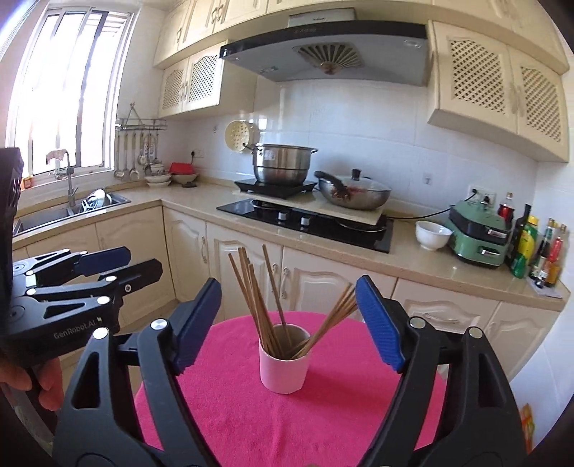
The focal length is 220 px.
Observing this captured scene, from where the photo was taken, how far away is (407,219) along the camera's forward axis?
100.8 cm

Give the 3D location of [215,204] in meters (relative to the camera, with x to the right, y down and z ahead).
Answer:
(-0.367, -0.084, 1.061)

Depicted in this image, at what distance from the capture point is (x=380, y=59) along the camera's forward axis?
0.669 metres

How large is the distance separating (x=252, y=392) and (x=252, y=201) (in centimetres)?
91.8

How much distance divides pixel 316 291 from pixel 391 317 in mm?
694

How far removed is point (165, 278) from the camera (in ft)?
3.984

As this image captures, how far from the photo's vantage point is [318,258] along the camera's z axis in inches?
27.68

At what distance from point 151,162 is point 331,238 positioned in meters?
1.502

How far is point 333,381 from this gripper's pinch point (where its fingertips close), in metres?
0.320

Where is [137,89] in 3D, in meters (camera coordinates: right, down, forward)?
(-1.132, -0.983, 1.145)

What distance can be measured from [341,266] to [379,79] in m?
0.949

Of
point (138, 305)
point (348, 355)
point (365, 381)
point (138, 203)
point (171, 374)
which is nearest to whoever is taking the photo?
point (171, 374)

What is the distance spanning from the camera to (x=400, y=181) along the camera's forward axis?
1.012 metres

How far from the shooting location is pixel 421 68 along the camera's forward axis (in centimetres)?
62.5

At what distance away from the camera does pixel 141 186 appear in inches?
55.06

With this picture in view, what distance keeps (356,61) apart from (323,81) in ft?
1.084

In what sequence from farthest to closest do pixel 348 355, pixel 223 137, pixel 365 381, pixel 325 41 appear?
pixel 223 137 > pixel 325 41 > pixel 348 355 > pixel 365 381

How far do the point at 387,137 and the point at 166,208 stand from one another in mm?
1225

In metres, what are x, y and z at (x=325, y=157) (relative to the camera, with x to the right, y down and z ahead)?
(0.203, -0.353, 1.179)

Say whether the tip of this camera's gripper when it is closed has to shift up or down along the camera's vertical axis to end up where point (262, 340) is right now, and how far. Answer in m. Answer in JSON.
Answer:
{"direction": "down", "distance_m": 0.136}

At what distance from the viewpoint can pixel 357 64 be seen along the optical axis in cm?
79.3

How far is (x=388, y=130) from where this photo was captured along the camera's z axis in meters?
0.977

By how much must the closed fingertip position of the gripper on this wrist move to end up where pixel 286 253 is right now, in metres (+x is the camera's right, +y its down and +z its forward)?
(-0.009, 0.076, 0.631)

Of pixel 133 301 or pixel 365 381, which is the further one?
pixel 133 301

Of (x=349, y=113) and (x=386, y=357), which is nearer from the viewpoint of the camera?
(x=386, y=357)

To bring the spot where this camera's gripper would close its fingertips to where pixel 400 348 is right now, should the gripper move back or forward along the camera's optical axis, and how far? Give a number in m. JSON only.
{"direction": "back", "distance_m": 0.063}

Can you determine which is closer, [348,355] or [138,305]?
[348,355]
